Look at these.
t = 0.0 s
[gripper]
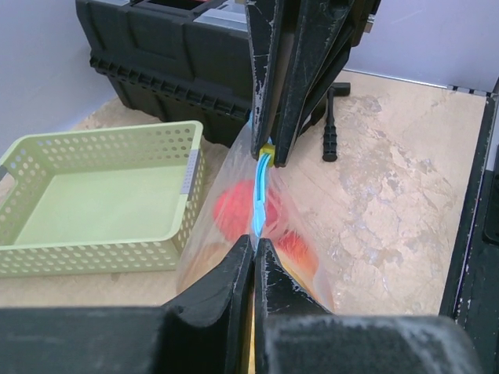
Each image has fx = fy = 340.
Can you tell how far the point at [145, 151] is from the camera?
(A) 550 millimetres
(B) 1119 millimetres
(A)
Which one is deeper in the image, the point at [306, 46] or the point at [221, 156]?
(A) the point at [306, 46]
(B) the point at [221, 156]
(B)
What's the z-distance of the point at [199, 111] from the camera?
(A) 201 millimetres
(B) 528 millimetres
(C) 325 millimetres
(B)
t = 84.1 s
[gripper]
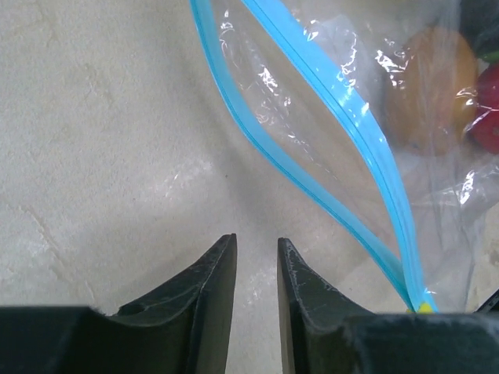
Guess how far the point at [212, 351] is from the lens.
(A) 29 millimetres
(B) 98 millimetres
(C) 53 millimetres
(B)
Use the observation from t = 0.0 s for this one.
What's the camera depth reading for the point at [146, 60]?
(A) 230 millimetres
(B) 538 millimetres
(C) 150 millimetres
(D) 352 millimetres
(B)
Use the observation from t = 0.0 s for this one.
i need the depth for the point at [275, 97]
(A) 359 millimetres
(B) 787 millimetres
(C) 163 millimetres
(C)
